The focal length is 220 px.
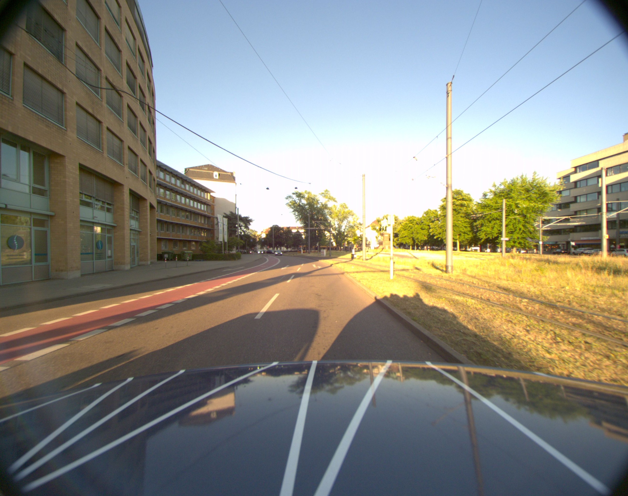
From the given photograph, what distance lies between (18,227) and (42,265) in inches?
111

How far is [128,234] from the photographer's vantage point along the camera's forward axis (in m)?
18.2

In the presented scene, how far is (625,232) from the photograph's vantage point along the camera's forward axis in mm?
45897

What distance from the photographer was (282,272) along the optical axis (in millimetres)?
16916

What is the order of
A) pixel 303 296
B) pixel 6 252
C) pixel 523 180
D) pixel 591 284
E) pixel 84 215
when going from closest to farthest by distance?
pixel 303 296
pixel 591 284
pixel 6 252
pixel 84 215
pixel 523 180

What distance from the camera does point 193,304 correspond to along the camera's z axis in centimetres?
730

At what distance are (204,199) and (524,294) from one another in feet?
179

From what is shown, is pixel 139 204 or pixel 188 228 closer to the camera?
pixel 139 204

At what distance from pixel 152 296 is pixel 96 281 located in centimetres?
616

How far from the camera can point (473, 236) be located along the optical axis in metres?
55.4

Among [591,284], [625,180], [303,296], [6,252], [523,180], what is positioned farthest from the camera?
[625,180]

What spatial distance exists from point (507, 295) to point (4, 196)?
2141 cm

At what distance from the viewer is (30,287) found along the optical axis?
33.6ft

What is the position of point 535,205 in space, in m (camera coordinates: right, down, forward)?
(39.16, -7.95, 39.24)

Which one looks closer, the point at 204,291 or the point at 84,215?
the point at 204,291

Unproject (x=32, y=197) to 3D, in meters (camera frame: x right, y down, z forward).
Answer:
(-14.27, -2.65, 11.13)

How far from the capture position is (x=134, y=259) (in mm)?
22193

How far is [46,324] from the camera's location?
18.4ft

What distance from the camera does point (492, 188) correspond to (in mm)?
46036

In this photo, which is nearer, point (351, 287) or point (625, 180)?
point (351, 287)

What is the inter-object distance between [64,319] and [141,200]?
20.7 metres

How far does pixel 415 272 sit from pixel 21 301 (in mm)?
18739

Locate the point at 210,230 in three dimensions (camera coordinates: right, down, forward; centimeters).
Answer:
(-2629, -497, 5519)
